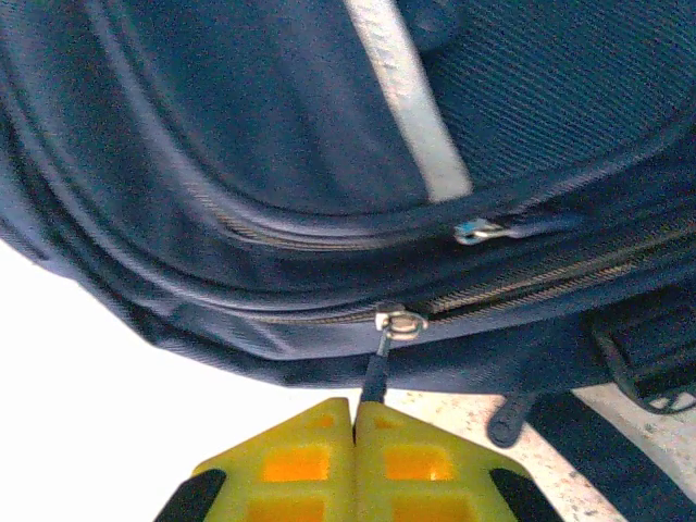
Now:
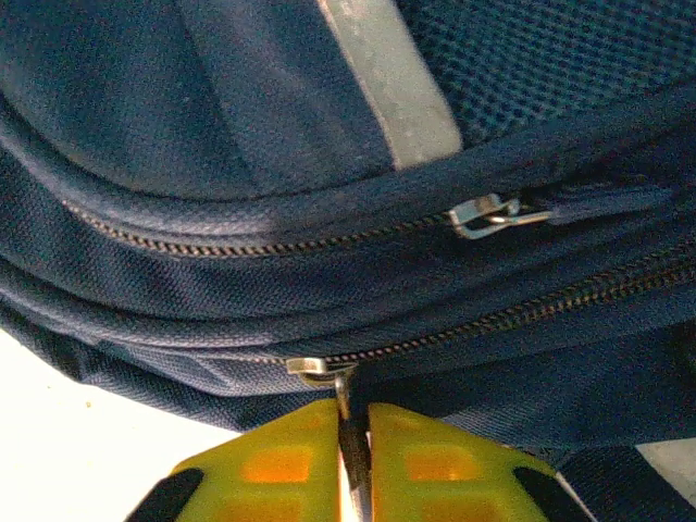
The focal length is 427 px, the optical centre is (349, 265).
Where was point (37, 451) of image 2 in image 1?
[91, 444]
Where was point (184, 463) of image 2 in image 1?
on the gripper
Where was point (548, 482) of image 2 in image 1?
on the gripper
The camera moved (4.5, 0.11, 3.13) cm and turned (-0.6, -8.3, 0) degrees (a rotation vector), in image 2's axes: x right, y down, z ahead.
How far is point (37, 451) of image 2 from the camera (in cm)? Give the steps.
Same point in image 1: (91, 444)
Lens distortion: small
Without the rotation = (91, 444) rotated by (0.6, 8.3, 0) degrees = (170, 426)
Shift in x = 170 - 37 = 133 px
Pixels from centre = 170 - 349 = -179 px
Depth = (focal length × move right - pixels from centre × move ahead) / shift = (427 × 4.5 - (-179) × 3.13) / 133 = (1921.5 - (-560.27)) / 133 = 2481.77 / 133 = 18.7 cm
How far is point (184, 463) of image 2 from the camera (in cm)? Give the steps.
Same point in image 1: it moves with the camera, so can't triangulate
Depth by eye ≈ 6.6 cm
